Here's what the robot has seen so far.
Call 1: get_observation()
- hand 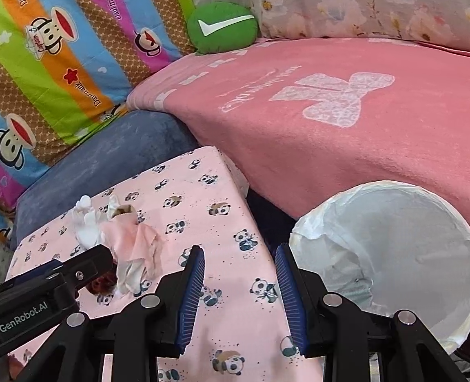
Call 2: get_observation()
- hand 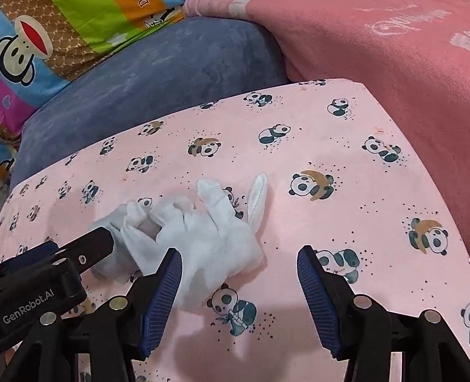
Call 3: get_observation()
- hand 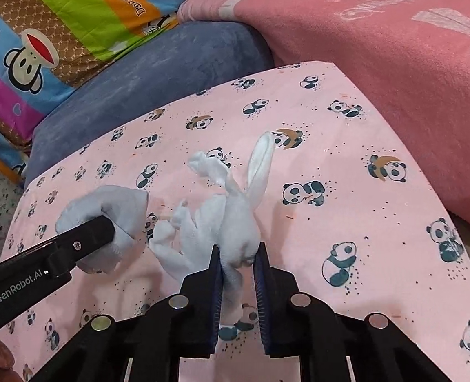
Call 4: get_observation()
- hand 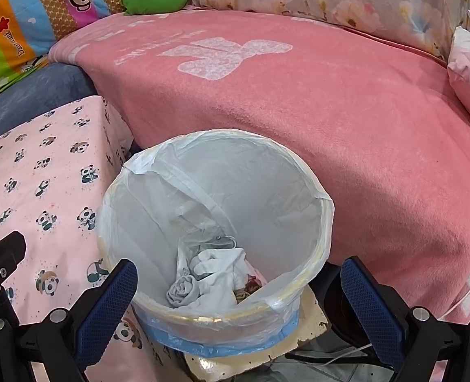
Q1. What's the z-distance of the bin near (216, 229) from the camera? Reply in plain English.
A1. The camera is separated from the bin near (216, 229) by 46.1 centimetres.

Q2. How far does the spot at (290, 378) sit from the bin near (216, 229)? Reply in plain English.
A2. The bin near (216, 229) and the spot at (290, 378) sit about 65.7 centimetres from each other.

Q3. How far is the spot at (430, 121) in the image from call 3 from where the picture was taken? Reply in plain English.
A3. Along the camera's viewing axis, the spot at (430, 121) in the image from call 3 is 26.1 centimetres out.

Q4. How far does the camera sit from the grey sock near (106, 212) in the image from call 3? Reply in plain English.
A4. The grey sock near (106, 212) in the image from call 3 appears at a camera distance of 15.4 centimetres.

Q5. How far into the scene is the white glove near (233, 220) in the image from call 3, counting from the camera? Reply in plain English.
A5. The z-distance from the camera to the white glove near (233, 220) in the image from call 3 is 11.3 centimetres.

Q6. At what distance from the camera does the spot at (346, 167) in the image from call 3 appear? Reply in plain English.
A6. The camera is separated from the spot at (346, 167) in the image from call 3 by 19.6 centimetres.

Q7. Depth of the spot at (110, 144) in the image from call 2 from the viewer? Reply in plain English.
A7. The spot at (110, 144) in the image from call 2 sits 31.6 centimetres from the camera.

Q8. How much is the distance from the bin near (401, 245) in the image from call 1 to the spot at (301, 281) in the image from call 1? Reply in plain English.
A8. Measured point to point, the bin near (401, 245) in the image from call 1 and the spot at (301, 281) in the image from call 1 are 34.7 centimetres apart.

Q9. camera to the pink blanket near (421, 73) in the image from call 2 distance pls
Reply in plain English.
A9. Relative to the camera, the pink blanket near (421, 73) in the image from call 2 sits at a depth of 21.7 centimetres.

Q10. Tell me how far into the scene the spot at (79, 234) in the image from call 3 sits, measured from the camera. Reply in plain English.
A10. The camera depth at the spot at (79, 234) in the image from call 3 is 12.5 centimetres.

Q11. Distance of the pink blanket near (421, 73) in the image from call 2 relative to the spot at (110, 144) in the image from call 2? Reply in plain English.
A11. The straight-line distance between the spot at (110, 144) in the image from call 2 and the pink blanket near (421, 73) in the image from call 2 is 41.3 centimetres.

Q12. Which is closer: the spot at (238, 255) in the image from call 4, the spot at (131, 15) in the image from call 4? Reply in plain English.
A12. Between the spot at (238, 255) in the image from call 4 and the spot at (131, 15) in the image from call 4, the one that comes first in depth is the spot at (238, 255) in the image from call 4.

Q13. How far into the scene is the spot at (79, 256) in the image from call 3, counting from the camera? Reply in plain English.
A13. The range from the camera to the spot at (79, 256) in the image from call 3 is 11.9 centimetres.

